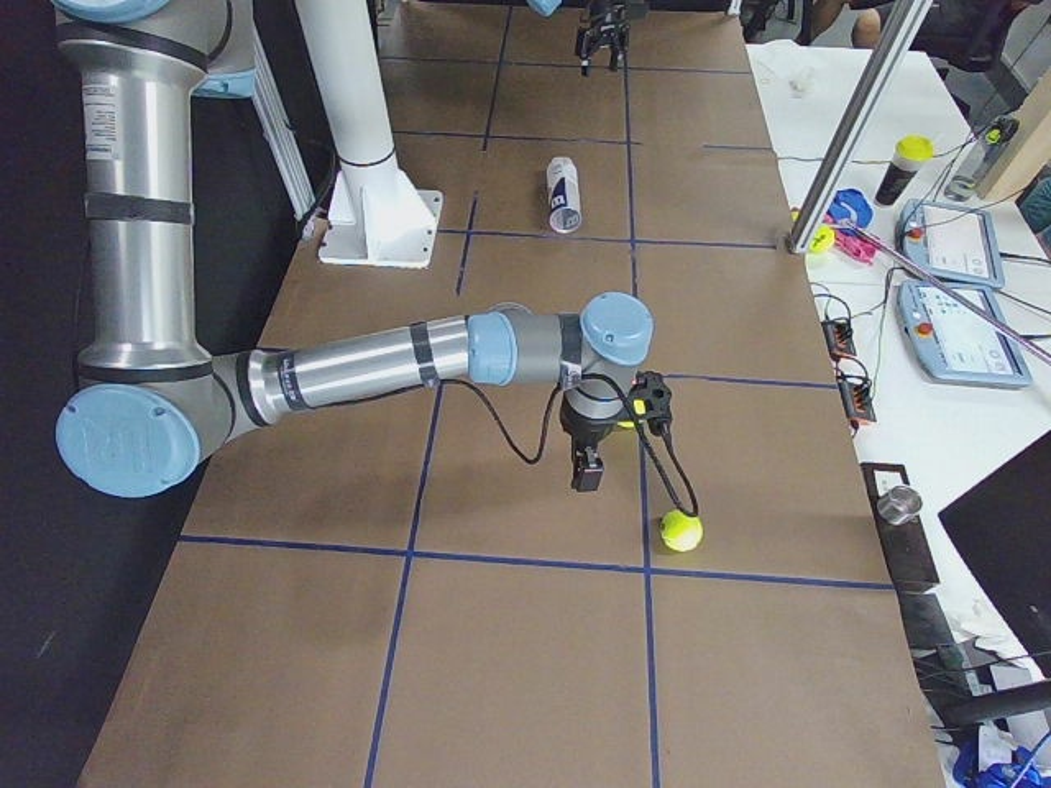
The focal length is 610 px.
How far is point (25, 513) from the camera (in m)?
0.809
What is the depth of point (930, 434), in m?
1.273
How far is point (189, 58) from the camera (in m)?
0.544
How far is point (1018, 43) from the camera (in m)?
3.234
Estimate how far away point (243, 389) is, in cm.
71.0
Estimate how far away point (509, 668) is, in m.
0.920
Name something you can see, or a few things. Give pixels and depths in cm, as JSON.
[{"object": "aluminium frame post", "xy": [902, 25], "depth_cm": 101.6}, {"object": "black monitor", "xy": [1002, 522], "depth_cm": 88.1}, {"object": "small metal cup", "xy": [897, 506], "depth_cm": 107.4}, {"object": "dark bottle with yellow lid", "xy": [910, 151], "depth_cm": 155.7}, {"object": "blue and pink cloth", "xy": [853, 206], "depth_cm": 167.6}, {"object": "spare yellow tennis ball", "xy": [821, 240], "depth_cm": 155.3}]
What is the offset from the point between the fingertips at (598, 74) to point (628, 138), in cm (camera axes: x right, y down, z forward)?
11.1, 6.2, 23.0
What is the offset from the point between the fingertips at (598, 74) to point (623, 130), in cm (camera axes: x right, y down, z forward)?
10.0, 3.1, 25.0
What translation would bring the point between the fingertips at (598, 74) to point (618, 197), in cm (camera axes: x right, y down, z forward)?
6.1, 27.3, 8.5
